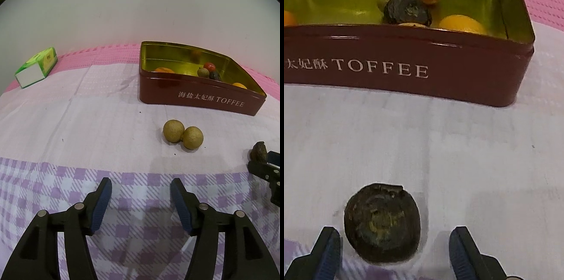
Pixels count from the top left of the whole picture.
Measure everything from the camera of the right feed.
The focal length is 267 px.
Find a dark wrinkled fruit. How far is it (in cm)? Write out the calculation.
Location: (382, 228)
Edge pixels: (379, 183), (385, 263)
Apparent size = sqrt((385 - 379)^2 + (263 - 183)^2) = 80 px
Real size: about 3.6 cm
Distance from the camera = focal length * real size / apparent size = 267 * 3.6 / 80 = 12.0 cm
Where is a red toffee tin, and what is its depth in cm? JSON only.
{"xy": [378, 69], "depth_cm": 15.7}
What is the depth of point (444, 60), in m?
0.141
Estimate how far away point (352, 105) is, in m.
0.168
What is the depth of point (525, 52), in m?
0.124
